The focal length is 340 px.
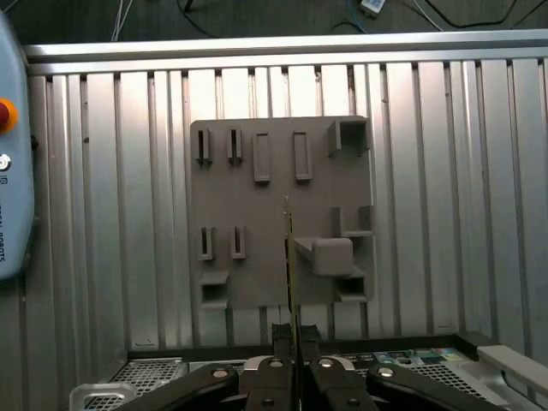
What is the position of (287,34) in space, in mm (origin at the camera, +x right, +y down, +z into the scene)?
(55, -658, 1262)

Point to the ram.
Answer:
(289,257)

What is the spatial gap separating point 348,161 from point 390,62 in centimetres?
13.6

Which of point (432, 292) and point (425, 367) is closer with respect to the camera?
point (425, 367)

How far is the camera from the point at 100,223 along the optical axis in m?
0.392

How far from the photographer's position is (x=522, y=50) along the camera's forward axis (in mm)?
413

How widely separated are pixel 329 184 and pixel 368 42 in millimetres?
181

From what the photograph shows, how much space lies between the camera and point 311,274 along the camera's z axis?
1.290ft

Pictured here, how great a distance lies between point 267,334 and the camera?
1.275 feet

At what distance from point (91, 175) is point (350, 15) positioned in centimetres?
123.0

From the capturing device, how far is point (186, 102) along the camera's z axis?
405 millimetres

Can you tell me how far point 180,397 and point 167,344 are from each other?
333 millimetres

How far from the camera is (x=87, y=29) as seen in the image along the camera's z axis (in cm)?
126.1

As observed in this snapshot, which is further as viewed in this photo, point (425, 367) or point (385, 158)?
point (385, 158)

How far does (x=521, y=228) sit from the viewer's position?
40.9 cm

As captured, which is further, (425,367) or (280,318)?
(280,318)

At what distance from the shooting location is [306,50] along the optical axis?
40.8 cm

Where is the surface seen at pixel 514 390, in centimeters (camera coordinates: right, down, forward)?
(20.7, 15.4, 28.7)
